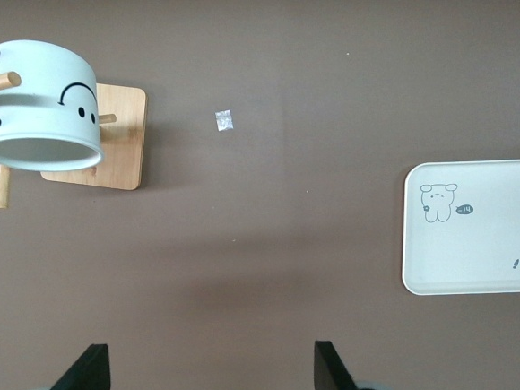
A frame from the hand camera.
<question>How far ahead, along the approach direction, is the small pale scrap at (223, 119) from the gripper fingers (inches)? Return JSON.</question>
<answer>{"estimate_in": 15.9}</answer>
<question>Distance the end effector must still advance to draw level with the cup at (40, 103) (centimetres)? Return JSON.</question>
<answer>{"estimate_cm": 12.1}</answer>
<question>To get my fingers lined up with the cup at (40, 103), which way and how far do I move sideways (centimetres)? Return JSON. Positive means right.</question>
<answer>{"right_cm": -14.4}</answer>
